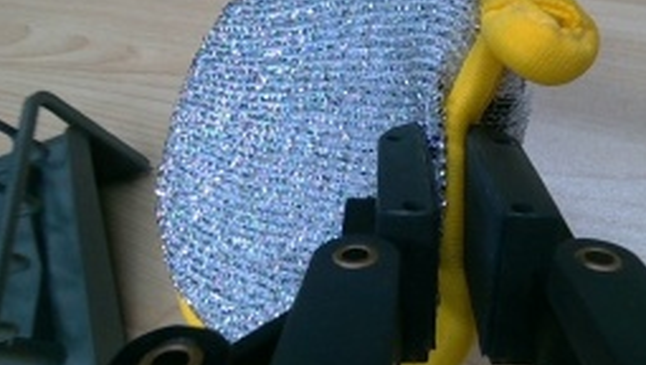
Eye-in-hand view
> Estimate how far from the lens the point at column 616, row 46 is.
17.4 cm
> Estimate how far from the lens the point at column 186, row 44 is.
26.4 cm
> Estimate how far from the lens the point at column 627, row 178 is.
15.7 cm
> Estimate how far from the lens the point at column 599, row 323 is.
5.7 cm
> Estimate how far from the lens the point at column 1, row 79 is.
31.2 cm
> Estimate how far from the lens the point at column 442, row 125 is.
9.4 cm
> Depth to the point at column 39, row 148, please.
20.4 cm
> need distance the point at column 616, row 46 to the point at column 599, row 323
15.0 cm
